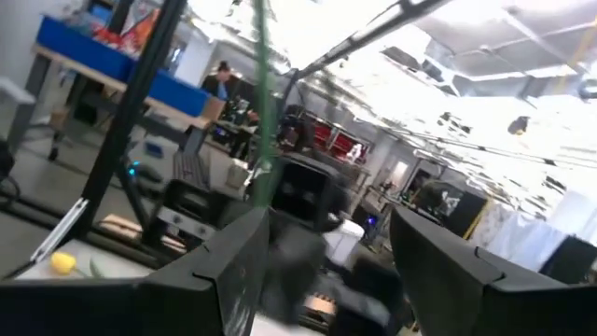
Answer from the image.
farther from camera: the spot at (433, 301) than the spot at (131, 306)?
Answer:
yes
Compute the depth of the spot at (88, 59) in camera coordinates. Use cm. Leave out the unit.
Answer:
209
depth check: the spot at (134, 60) vs the spot at (451, 167), which is farther
Answer:
spot at (451, 167)
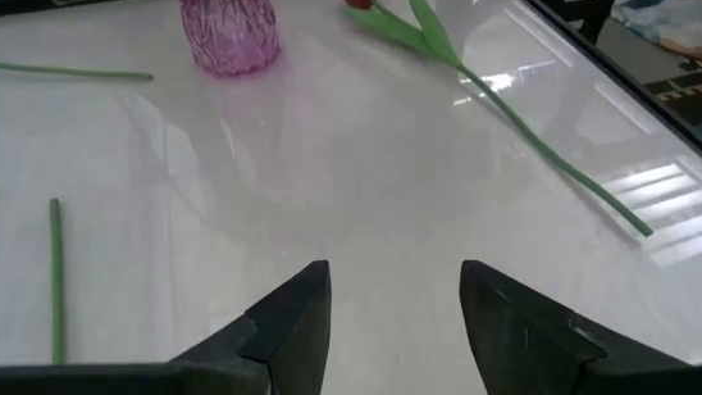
farther from camera: the spot at (160, 0) than the bare stem at (58, 276)?
Answer:
yes
Compute the depth of the spot at (138, 166) in camera coordinates. Use cm. Leave out the unit.
Answer:
26
depth check: the spot at (69, 114) vs the spot at (486, 3), which is farther
Answer:
spot at (486, 3)
